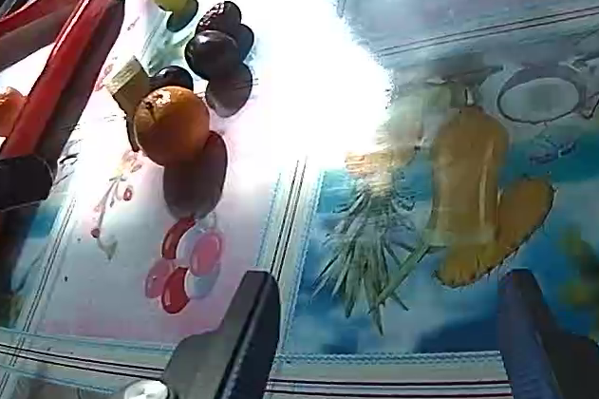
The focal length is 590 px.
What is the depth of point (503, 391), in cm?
14.8
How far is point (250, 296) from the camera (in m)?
0.104
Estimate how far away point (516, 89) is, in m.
0.216
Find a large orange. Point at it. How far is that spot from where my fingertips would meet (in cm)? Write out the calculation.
Where the fingertips would meet: at (389, 301), depth ~ 12.9 cm
Large orange: at (172, 124), depth ~ 24.6 cm
Forward = object depth - fingertip depth = 24.6 - 12.9 = 11.7 cm
Right of the fingertips ~ -9.5 cm
Down from the fingertips ~ -4.3 cm
Straight-line distance = sqrt(forward**2 + right**2 + down**2) = sqrt(11.7**2 + (-9.5)**2 + (-4.3)**2) = 15.7 cm
